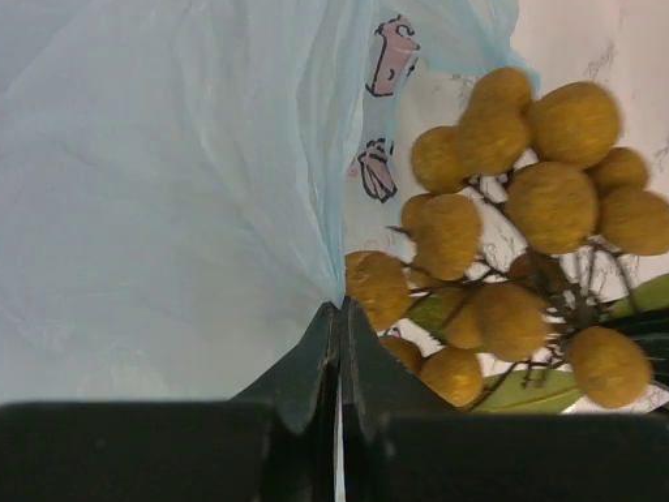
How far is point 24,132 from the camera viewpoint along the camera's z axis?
0.948ft

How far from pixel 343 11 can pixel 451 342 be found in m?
0.216

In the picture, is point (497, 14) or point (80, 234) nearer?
point (80, 234)

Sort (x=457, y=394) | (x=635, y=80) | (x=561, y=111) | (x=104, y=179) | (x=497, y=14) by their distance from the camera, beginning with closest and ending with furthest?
(x=561, y=111) < (x=457, y=394) < (x=104, y=179) < (x=497, y=14) < (x=635, y=80)

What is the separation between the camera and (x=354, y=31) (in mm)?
307

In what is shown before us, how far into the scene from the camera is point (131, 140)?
0.303 meters

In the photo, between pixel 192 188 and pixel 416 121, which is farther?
pixel 416 121

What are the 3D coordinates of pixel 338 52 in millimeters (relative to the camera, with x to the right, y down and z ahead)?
(2, -119, 306)

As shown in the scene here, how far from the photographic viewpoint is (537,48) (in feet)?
1.191

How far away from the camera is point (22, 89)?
0.286 metres

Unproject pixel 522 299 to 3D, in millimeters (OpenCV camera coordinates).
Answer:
(61, 16, 164)

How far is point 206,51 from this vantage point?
1.002 feet

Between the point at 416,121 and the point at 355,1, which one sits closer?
the point at 355,1

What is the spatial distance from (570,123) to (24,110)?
0.929ft

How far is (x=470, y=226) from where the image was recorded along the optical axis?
0.182m

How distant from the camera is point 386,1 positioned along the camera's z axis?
0.321m

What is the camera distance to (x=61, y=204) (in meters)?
0.299

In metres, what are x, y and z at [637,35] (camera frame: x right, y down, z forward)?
(0.233, -0.165, 0.383)

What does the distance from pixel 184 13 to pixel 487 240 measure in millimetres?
251

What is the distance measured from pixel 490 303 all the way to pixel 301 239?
17.0cm

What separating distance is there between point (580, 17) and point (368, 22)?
0.175 m

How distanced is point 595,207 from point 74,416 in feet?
0.498

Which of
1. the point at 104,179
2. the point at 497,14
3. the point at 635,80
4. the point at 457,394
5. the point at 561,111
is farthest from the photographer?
the point at 635,80
